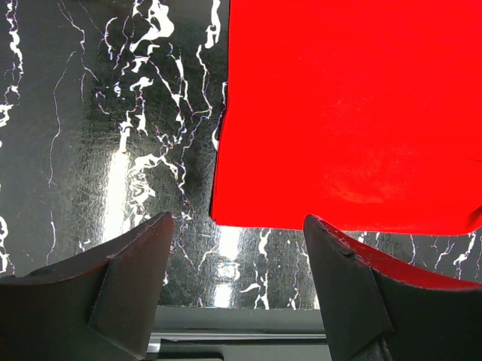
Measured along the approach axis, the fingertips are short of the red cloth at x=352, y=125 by 188 mm.
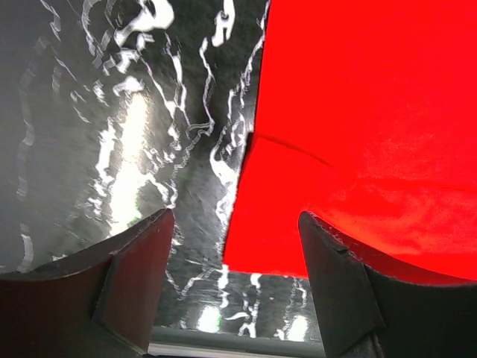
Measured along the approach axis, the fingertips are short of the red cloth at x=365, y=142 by 119 mm.
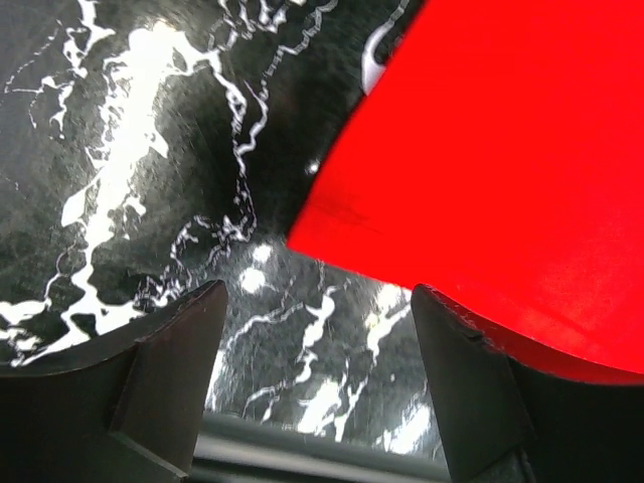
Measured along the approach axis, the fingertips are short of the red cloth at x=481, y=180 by 50 mm.
